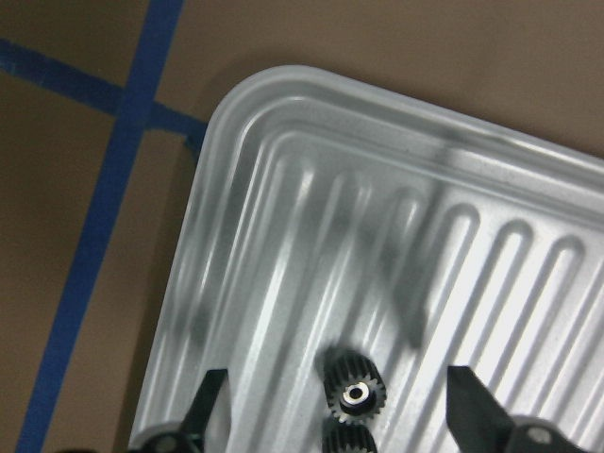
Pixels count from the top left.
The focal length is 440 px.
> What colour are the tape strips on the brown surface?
Blue
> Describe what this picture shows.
A silver ribbed tray sits on a brown surface marked with blue tape, with two small dark toothed parts and the dark tips of a gripper at the bottom of the view.
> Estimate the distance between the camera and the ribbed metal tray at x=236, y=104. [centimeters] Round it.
about 13 cm
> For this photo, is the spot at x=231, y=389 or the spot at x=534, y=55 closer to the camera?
the spot at x=534, y=55
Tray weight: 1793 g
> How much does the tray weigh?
The tray weighs 1793 g.
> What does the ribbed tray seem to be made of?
Metal
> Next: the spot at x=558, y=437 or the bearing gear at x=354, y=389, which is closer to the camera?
the spot at x=558, y=437
